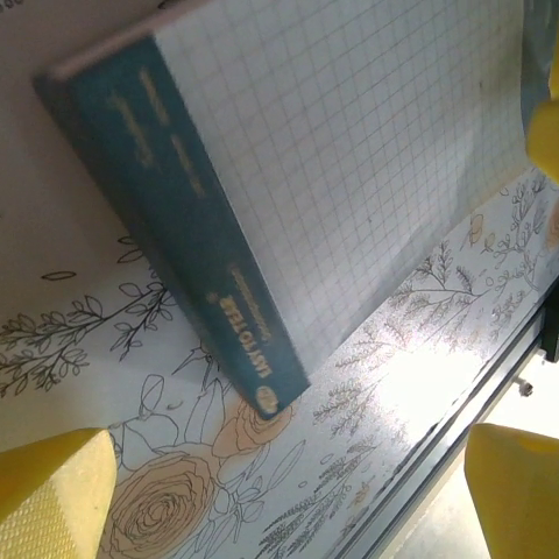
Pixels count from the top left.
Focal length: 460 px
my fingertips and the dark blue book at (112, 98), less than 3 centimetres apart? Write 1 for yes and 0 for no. 0
